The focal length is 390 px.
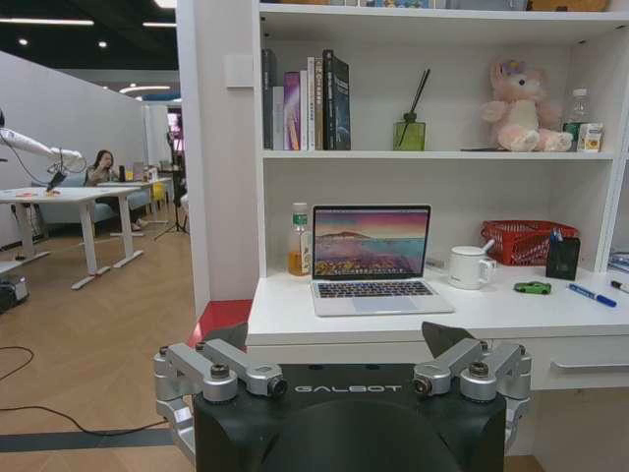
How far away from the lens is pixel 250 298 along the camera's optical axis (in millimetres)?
1339

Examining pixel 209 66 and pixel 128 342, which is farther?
pixel 128 342

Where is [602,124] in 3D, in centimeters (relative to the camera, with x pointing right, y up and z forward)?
(80.5, 32.8, 107.6)

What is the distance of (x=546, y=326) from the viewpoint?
778 millimetres

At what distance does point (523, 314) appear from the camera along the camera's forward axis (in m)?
0.840

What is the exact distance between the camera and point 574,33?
3.551 ft

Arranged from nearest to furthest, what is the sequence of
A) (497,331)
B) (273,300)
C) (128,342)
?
(497,331), (273,300), (128,342)

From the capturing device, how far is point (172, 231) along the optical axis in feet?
17.477

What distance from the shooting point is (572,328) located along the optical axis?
781 mm

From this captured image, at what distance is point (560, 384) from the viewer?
0.810 m

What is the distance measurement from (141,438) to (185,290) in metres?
1.686

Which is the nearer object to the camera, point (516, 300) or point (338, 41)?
point (516, 300)

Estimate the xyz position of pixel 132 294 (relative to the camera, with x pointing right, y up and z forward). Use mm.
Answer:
(-1451, -422, 3045)

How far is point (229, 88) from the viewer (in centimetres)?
118.6

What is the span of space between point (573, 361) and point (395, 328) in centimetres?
38.9

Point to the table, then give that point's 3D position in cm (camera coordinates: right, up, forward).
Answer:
(296, 319), at (-4.1, -16.4, 81.7)

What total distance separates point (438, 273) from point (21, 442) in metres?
1.712

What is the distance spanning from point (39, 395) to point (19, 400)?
0.078 m
